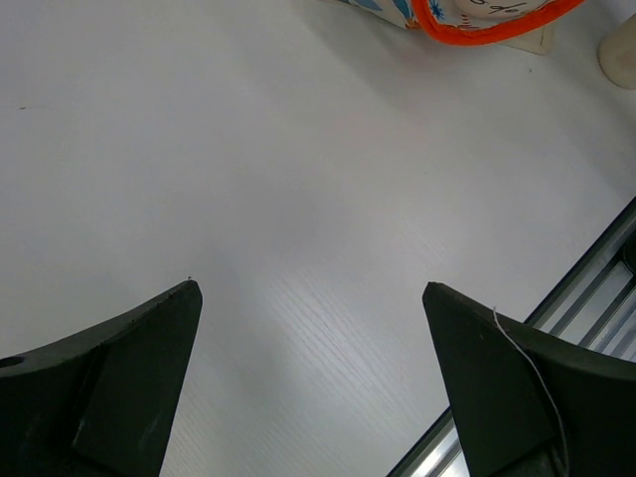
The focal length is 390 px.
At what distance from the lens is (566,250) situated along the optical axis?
40.1cm

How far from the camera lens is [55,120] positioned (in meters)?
0.322

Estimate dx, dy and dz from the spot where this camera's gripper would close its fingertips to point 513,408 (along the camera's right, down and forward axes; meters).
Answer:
(0.045, 0.017, -0.065)

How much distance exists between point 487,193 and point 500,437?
34.5 centimetres

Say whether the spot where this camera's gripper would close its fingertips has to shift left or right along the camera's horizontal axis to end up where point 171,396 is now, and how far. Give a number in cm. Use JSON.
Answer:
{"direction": "left", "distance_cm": 4.4}

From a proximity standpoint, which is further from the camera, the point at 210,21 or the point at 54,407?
the point at 210,21

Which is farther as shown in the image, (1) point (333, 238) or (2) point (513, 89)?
(2) point (513, 89)

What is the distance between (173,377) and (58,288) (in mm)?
235

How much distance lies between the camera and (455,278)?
1.206ft

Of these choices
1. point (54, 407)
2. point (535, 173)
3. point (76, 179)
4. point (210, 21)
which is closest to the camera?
point (54, 407)

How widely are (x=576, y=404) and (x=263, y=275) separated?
28.2cm

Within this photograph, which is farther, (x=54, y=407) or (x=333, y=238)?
(x=333, y=238)

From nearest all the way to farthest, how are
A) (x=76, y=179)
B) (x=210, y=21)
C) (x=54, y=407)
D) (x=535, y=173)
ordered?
(x=54, y=407), (x=76, y=179), (x=210, y=21), (x=535, y=173)

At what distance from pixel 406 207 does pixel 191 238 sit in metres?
0.200

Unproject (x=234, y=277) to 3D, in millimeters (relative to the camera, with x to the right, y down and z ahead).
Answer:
(-72, 30, 325)

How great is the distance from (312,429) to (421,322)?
13.2 centimetres

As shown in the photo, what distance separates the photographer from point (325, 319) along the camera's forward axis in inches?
13.14

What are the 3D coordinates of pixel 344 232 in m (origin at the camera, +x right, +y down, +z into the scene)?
(0.023, -0.009, 0.354)

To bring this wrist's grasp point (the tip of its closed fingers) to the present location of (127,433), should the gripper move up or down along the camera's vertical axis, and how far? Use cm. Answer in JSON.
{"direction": "down", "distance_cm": 2.7}

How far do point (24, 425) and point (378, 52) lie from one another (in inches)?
16.84

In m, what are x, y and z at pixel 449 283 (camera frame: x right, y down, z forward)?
(0.123, 0.039, 0.365)

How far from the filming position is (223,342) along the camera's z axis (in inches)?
12.31

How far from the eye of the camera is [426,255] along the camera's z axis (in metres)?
0.366

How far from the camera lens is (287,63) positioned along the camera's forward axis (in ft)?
1.247

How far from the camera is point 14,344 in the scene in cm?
28.2

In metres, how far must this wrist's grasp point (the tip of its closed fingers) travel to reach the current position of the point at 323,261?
0.195

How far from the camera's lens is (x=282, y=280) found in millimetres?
333
